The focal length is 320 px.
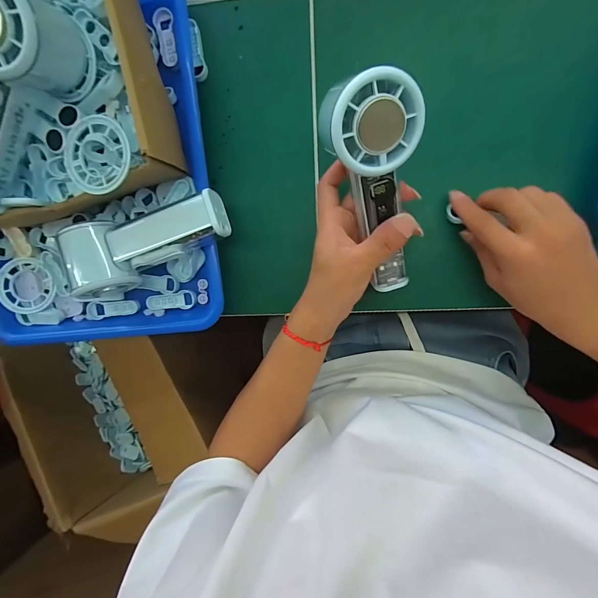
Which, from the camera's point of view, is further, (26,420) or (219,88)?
(26,420)

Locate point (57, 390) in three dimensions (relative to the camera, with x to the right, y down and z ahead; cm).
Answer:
(-53.1, 20.1, 70.1)

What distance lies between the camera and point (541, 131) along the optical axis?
290mm

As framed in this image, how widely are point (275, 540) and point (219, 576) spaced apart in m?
0.04

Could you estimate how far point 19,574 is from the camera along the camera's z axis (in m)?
0.84

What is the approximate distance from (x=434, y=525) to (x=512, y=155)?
0.33m

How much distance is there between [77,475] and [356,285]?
2.527ft

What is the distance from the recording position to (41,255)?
12.91 inches

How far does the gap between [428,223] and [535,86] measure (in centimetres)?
14.3

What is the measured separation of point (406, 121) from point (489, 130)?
0.18 metres

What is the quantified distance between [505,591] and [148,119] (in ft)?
1.20

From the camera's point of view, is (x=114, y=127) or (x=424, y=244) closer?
(x=114, y=127)

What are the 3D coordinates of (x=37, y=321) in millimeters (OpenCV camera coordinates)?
(-281, 24, 343)

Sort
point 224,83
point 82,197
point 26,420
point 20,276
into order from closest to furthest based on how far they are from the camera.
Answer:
1. point 82,197
2. point 224,83
3. point 20,276
4. point 26,420

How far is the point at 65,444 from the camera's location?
26.75 inches

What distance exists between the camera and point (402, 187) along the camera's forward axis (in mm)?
250

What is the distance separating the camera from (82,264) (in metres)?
0.28

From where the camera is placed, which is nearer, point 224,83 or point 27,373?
point 224,83

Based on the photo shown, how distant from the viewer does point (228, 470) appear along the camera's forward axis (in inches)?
11.30

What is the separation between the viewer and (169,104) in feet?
0.96

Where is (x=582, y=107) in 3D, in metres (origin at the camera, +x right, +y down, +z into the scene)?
(0.236, -0.159, 0.266)

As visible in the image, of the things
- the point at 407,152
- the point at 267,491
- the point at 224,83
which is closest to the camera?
the point at 407,152

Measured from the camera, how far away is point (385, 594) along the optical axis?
0.16 m
